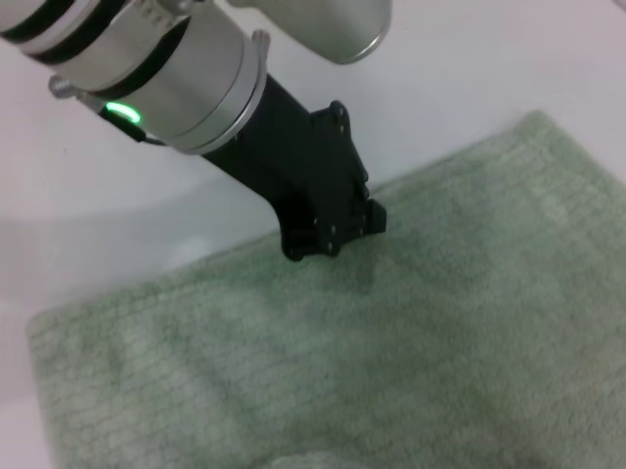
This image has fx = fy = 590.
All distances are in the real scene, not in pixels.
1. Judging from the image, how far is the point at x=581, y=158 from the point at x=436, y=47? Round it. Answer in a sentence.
The direct distance between the point at x=581, y=158 and the point at x=436, y=47 works out to 6 in.
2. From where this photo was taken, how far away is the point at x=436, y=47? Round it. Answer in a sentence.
The camera is separated from the point at x=436, y=47 by 18 in.
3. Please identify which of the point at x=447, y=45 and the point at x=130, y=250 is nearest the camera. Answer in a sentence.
Depth-wise, of the point at x=447, y=45 and the point at x=130, y=250, the nearer is the point at x=130, y=250.
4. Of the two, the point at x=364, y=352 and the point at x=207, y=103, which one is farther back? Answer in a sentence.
Of the point at x=364, y=352 and the point at x=207, y=103, the one with the larger depth is the point at x=364, y=352.
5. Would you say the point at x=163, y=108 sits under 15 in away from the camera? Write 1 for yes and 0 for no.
1
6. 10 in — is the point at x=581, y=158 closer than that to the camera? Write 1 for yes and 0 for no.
0
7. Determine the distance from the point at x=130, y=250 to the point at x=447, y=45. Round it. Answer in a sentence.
Measured point to point, the point at x=130, y=250 and the point at x=447, y=45 are 11 in apart.
